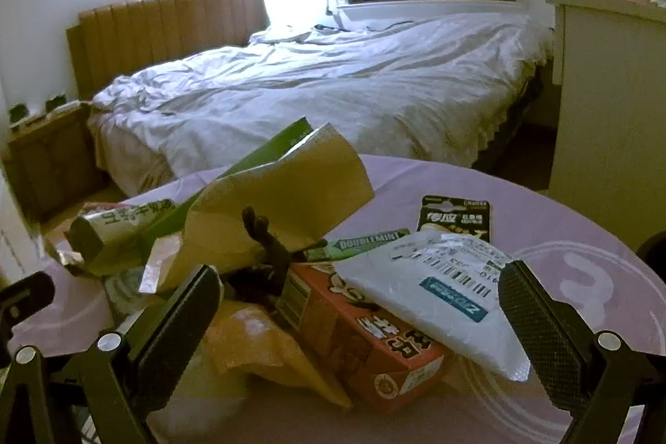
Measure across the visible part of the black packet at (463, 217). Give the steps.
Real size ≈ 6.0 cm
Opposite edges: (419, 209), (489, 222)
Apparent size = √((489 - 419)² + (222 - 209)²) = 71 px
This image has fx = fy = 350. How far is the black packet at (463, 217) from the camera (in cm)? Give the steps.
Depth = focal length · real size / apparent size = 350 · 6.0 / 71 = 29.6 cm
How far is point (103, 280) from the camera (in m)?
0.181
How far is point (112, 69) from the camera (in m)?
1.776
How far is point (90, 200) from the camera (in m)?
1.533
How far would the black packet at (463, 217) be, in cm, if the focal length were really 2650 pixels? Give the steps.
Depth = focal length · real size / apparent size = 2650 · 6.0 / 71 = 223.9 cm
